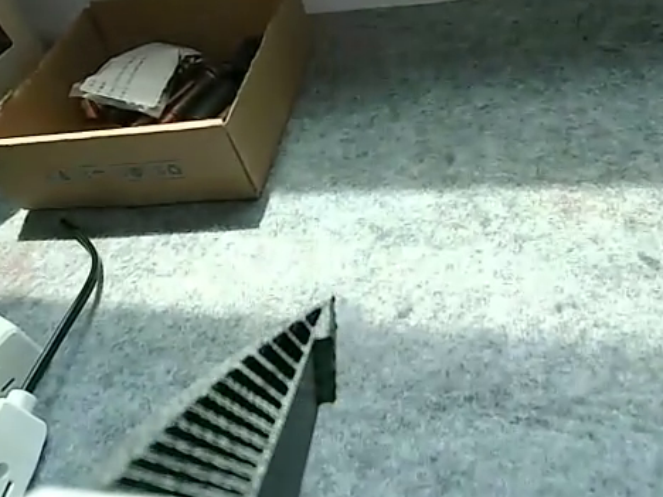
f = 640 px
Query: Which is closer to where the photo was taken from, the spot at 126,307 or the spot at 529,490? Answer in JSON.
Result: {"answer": "spot at 529,490"}
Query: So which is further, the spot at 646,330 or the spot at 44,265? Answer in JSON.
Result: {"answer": "spot at 44,265"}
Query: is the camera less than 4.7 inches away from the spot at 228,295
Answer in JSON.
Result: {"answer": false}
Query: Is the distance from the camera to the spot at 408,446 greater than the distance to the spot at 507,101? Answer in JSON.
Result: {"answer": false}
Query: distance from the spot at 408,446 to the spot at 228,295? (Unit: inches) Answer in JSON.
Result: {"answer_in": 4.3}
